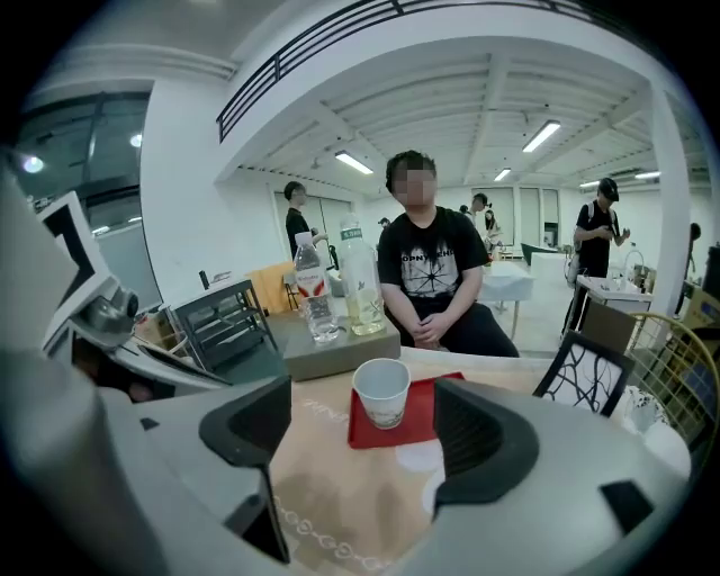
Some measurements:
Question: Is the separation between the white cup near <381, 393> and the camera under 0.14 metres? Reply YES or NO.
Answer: NO

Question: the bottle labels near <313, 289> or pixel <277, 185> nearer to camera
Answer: That would be the bottle labels near <313, 289>.

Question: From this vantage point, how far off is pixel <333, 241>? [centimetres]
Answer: Looks like 440.9 centimetres.

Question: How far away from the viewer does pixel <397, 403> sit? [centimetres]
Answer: Depth: 17.7 centimetres.

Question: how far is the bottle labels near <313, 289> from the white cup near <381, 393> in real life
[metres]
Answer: I get 0.209 metres.

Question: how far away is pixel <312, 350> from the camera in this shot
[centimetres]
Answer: Estimated at 31.6 centimetres.

